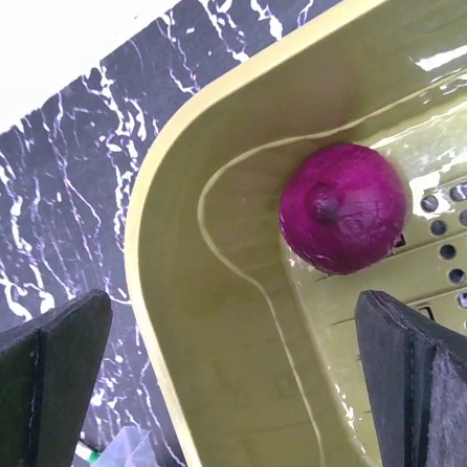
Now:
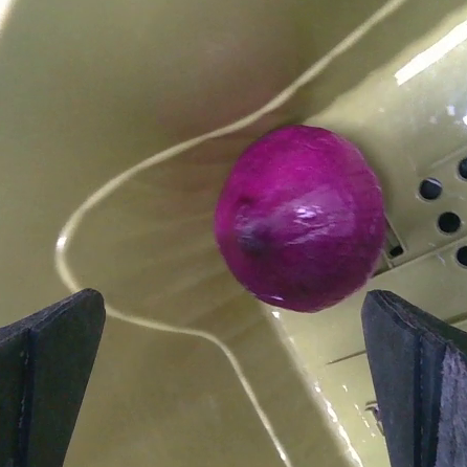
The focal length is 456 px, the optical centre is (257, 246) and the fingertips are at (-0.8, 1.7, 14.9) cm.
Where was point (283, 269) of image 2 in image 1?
[340, 234]
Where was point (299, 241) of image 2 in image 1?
[356, 217]
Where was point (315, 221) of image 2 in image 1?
[368, 206]
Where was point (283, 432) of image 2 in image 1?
[299, 369]
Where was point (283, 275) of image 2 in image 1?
[339, 239]
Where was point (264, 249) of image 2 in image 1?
[333, 218]
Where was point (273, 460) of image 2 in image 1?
[294, 386]
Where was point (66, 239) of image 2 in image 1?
[209, 187]
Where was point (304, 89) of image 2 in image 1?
[366, 120]
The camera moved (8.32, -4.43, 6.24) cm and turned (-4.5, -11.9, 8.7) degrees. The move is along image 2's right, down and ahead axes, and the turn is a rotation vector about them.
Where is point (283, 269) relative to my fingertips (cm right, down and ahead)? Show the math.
Match in image 1: (340, 234)
Lens distortion: small
With the camera's turn undone = (340, 234) rotated by (4.5, 11.9, -8.7) degrees = (438, 175)
Parallax in x = 438 - 283 = 155 px
Pixels from centre = 438 - 257 = 181 px
Depth = (focal length * move right - pixels from centre * move ahead) / parallax = (456 * 8.32 - 181 * 6.24) / 155 = (3793.92 - 1129.44) / 155 = 2664.48 / 155 = 17.2 cm
Right of the camera = (x - centre x) * depth / focal length = (283 - 257) * 17.2 / 456 = 1.0 cm
Down from the camera = (y - centre y) * depth / focal length = (269 - 246) * 17.2 / 456 = 0.9 cm
From the fingertips = (right, down, depth) - fingertips = (1.0, 0.9, 17.2) - (-0.8, 1.7, 14.9) = (1.8, -0.8, 2.3) cm
Would the fingertips close on that exact spot? no
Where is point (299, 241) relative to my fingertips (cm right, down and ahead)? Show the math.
Match in image 1: (356, 217)
Lens distortion: small
With the camera's turn undone = (356, 217) rotated by (4.5, 11.9, -8.7) degrees = (454, 154)
Parallax in x = 454 - 299 = 155 px
Pixels from centre = 454 - 257 = 197 px
Depth = (focal length * move right - pixels from centre * move ahead) / parallax = (456 * 8.32 - 197 * 6.24) / 155 = (3793.92 - 1229.28) / 155 = 2564.64 / 155 = 16.5 cm
Right of the camera = (x - centre x) * depth / focal length = (299 - 257) * 16.5 / 456 = 1.5 cm
Down from the camera = (y - centre y) * depth / focal length = (241 - 246) * 16.5 / 456 = -0.2 cm
From the fingertips = (right, down, depth) - fingertips = (1.5, -0.2, 16.5) - (-0.8, 1.7, 14.9) = (2.3, -1.9, 1.6) cm
Would the fingertips close on that exact spot? no
